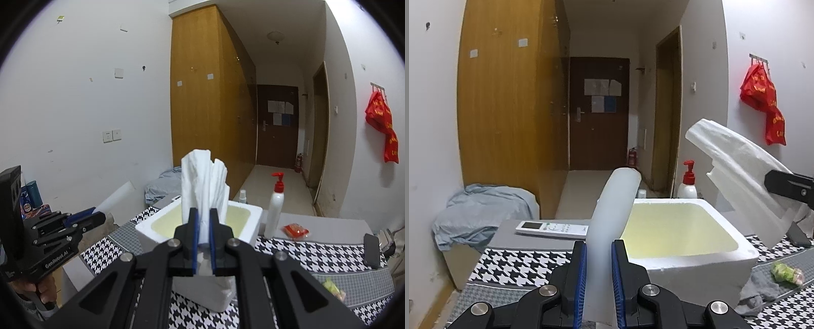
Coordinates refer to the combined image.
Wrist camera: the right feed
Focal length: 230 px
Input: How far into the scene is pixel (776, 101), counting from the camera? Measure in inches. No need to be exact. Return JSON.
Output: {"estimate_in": 51}
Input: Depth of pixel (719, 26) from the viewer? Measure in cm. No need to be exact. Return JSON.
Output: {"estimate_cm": 131}
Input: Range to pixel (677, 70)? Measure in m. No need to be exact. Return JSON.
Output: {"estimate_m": 2.22}
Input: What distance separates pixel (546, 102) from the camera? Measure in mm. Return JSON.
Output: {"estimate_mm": 1760}
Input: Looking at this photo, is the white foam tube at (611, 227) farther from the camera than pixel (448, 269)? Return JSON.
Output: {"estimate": false}
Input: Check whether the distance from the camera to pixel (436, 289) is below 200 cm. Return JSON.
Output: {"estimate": true}
